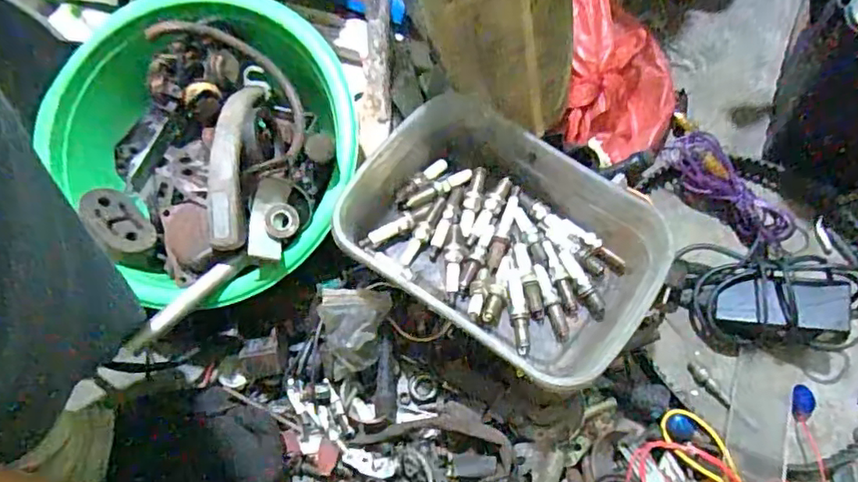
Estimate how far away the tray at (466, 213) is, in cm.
50.8
